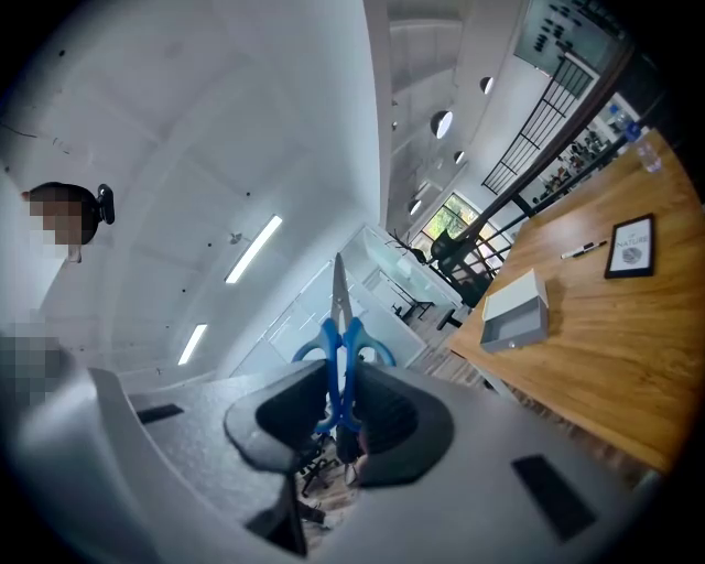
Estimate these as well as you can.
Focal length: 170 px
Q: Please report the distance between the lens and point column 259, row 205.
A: roughly 2.67 metres
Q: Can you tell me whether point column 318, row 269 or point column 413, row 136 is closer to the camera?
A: point column 318, row 269
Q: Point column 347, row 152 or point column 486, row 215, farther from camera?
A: point column 347, row 152
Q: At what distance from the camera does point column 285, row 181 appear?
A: roughly 2.71 metres
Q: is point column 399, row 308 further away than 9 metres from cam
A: no
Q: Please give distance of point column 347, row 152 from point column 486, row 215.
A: roughly 1.85 metres
